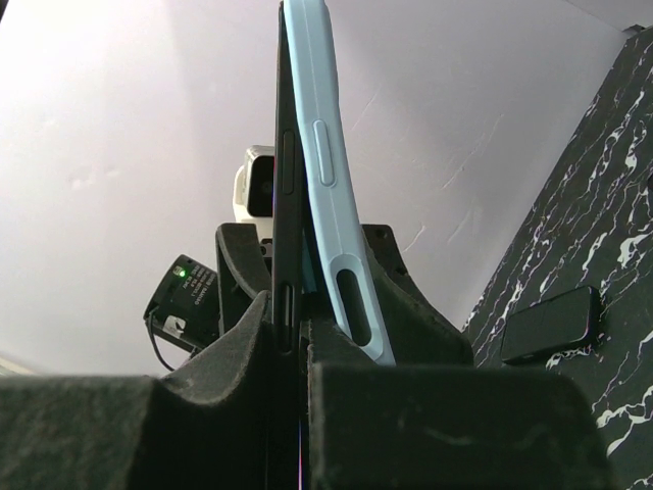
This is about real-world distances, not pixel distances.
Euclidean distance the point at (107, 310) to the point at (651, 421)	0.78 meters
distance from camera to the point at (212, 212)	0.76 meters
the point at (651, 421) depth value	0.38 meters
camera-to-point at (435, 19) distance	0.75 meters
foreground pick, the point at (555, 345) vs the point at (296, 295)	the point at (296, 295)
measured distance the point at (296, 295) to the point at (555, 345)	0.50 meters
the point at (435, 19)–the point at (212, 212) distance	0.50 meters
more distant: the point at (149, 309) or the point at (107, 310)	the point at (107, 310)
